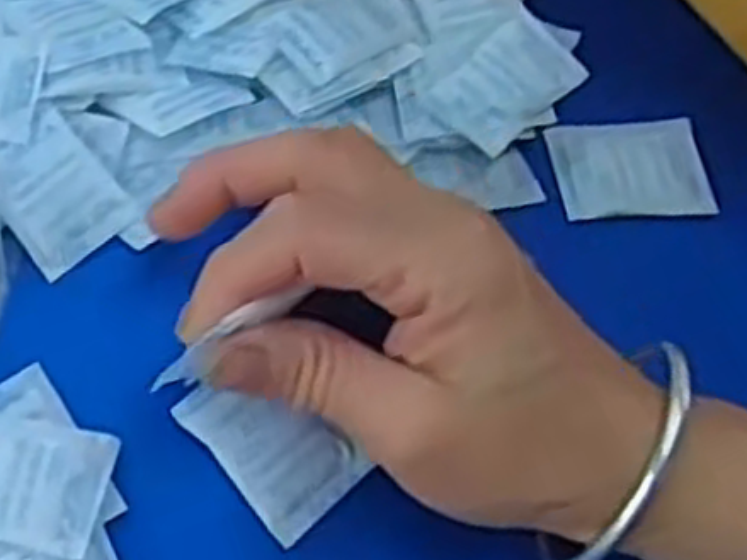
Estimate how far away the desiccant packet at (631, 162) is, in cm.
36.3
